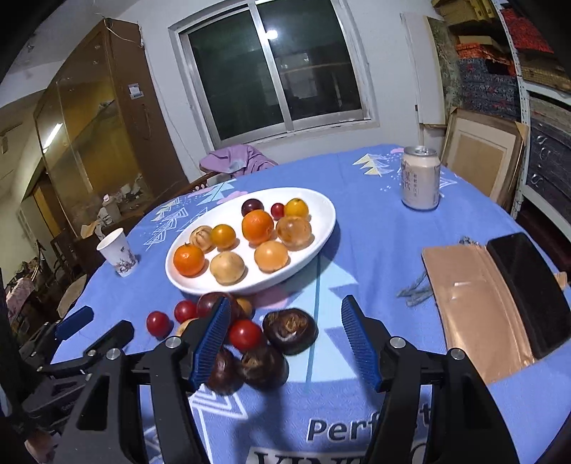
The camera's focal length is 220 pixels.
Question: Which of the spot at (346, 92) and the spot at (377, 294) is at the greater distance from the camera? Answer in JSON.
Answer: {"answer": "spot at (346, 92)"}

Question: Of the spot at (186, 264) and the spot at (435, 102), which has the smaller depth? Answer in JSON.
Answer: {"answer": "spot at (186, 264)"}

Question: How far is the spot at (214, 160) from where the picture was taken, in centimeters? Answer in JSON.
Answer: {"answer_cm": 114.2}

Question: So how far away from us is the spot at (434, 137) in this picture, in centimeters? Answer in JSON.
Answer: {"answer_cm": 112.0}

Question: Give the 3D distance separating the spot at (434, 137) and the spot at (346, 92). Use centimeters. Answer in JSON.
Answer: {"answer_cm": 67.0}

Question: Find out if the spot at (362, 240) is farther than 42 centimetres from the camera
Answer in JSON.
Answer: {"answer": false}

